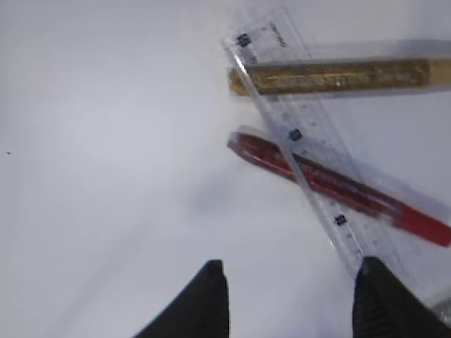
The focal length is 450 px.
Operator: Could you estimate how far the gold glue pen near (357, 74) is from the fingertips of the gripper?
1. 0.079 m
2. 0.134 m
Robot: 2
